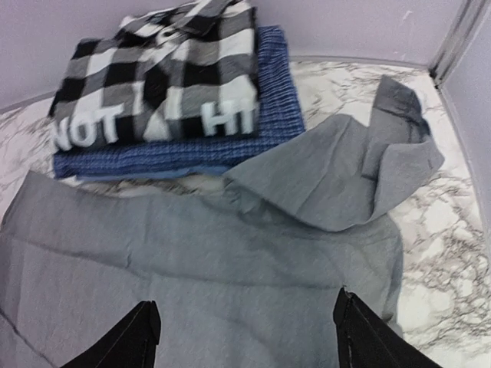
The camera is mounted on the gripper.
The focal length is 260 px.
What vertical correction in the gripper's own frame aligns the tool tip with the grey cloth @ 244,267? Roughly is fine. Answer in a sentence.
It's 10 cm down in the gripper's frame.
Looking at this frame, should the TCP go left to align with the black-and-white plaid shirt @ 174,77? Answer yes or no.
yes
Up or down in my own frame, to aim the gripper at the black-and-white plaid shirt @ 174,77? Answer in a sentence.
Move up.
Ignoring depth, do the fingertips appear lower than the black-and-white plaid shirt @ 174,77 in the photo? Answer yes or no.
Yes.
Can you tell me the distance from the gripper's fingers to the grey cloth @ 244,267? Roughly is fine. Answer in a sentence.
That's about 16 cm.
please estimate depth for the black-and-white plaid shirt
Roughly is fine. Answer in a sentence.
Its depth is about 24 cm.
